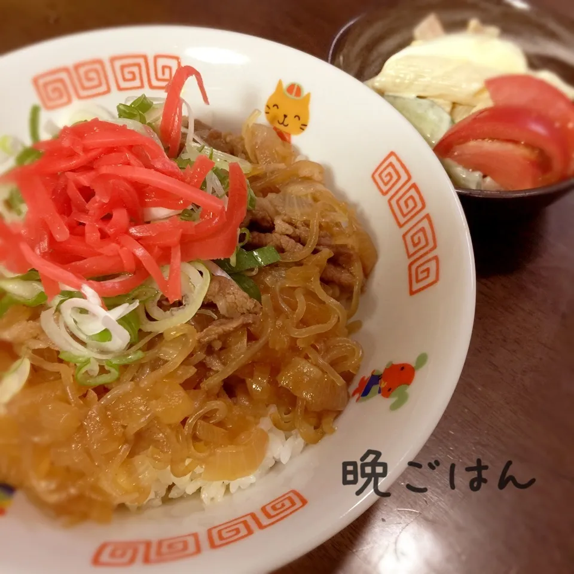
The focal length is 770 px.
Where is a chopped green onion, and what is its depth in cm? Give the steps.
Position in the image: (250, 259)
Edge pixels: (219, 266), (278, 253)
Size in pixels = sqrt((278 - 219)^2 + (266 - 253)^2) = 60 px
Real size: about 2.1 cm
Distance from the camera = focal length * real size / size in pixels = 770 * 2.1 / 60 = 26.9 cm
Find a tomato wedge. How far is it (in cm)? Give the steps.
Position in the image: (515, 133)
Edge pixels: (454, 125), (567, 146)
Size in pixels = sqrt((567 - 454)^2 + (146 - 125)^2) = 115 px
Real size: about 4.8 cm
Distance from the camera = focal length * real size / size in pixels = 770 * 4.8 / 115 = 32.1 cm
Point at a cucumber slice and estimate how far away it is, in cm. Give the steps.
Position in the image: (423, 116)
Edge pixels: (383, 95), (446, 131)
Size in pixels = sqrt((446 - 383)^2 + (131 - 95)^2) = 73 px
Real size: about 3.1 cm
Distance from the camera = focal length * real size / size in pixels = 770 * 3.1 / 73 = 32.7 cm
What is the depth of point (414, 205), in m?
0.270
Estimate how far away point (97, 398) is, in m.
0.251
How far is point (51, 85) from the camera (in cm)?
30.6
